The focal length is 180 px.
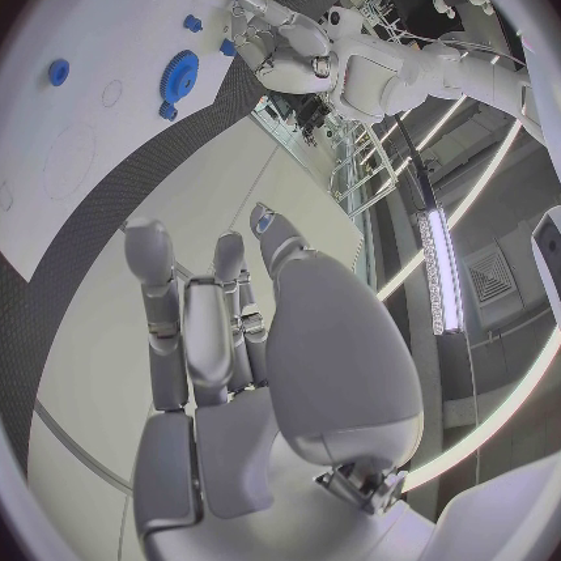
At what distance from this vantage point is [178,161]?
0.338m

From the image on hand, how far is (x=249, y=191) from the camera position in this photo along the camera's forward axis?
4.268 feet

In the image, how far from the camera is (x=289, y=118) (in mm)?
1708

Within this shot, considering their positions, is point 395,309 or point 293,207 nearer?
point 293,207

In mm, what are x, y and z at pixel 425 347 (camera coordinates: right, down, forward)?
(1811, 671, 1705)

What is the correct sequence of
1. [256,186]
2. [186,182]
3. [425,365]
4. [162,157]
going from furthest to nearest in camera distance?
[425,365] → [256,186] → [186,182] → [162,157]

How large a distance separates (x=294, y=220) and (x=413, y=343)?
6.439 feet

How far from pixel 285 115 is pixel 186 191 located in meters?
1.353

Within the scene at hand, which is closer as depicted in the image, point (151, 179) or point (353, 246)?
point (151, 179)

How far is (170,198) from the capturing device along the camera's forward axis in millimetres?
994

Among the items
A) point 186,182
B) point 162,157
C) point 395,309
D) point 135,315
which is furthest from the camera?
point 395,309

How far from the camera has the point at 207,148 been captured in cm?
106.2

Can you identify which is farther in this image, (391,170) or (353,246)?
(353,246)

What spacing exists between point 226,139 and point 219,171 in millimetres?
218

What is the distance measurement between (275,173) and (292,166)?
14.9cm

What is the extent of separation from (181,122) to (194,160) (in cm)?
100.1

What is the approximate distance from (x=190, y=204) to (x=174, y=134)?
3.135ft

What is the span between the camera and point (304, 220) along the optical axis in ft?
4.776

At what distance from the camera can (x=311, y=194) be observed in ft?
4.667

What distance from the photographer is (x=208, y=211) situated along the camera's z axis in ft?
3.829

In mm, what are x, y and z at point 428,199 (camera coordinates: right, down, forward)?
(576, -256, 518)

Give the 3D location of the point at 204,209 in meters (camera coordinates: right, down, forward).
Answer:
(-0.536, -0.398, 1.148)

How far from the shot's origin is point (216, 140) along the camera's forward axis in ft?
3.535
